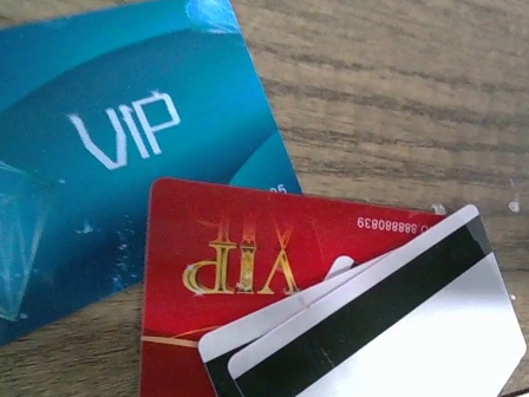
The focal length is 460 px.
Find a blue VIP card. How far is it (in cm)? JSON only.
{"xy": [85, 157], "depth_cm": 9.3}
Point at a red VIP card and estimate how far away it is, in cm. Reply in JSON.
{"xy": [215, 277], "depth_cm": 10.6}
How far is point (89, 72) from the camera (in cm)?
9.3
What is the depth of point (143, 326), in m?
0.10
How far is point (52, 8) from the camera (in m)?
0.09
